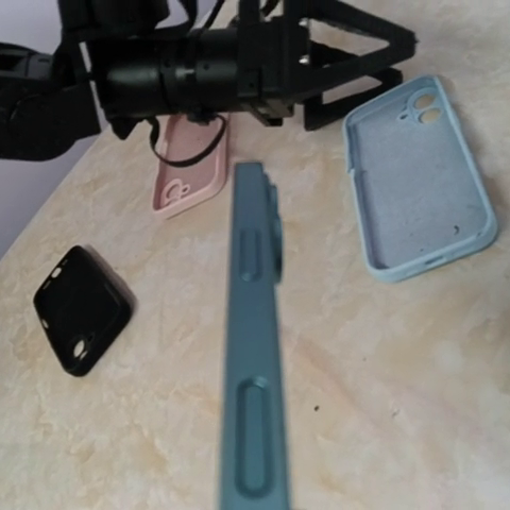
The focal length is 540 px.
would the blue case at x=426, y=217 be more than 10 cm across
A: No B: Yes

A

